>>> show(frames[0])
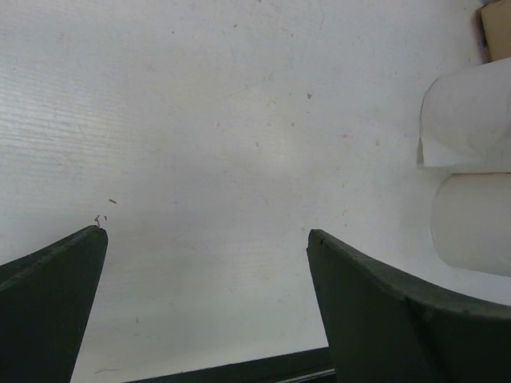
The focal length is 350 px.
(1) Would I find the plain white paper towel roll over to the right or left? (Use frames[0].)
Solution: right
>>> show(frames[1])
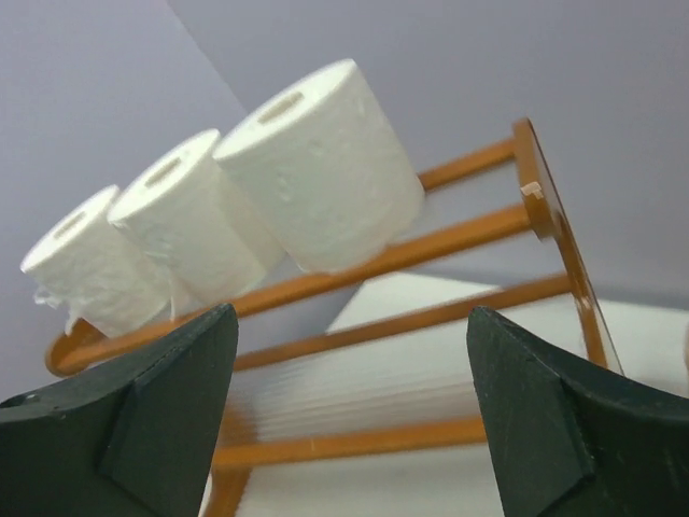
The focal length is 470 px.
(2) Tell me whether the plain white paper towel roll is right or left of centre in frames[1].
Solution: left
